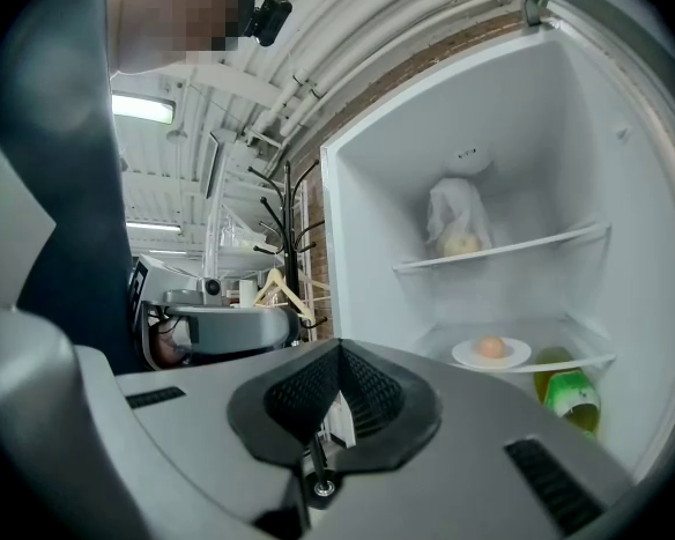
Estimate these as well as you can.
> Identify whichever of the spot at <265, 300> and the spot at <348, 201> lies farther from the camera.
(a) the spot at <348, 201> (b) the spot at <265, 300>
b
> I'd like to know which is nearer the camera: the spot at <413, 377> or the spot at <409, 331>.
(a) the spot at <409, 331> (b) the spot at <413, 377>
b
> Less than 12 cm from the camera: is that where the spot at <410, 371> is?
(a) No (b) Yes
b
> camera to the spot at <310, 205> distance pls
(a) 27.7 cm (b) 81.6 cm (c) 140.1 cm (d) 47.5 cm
c
> Give me the range from the camera to the spot at <392, 220>.
(a) 83.6 cm (b) 39.5 cm
b
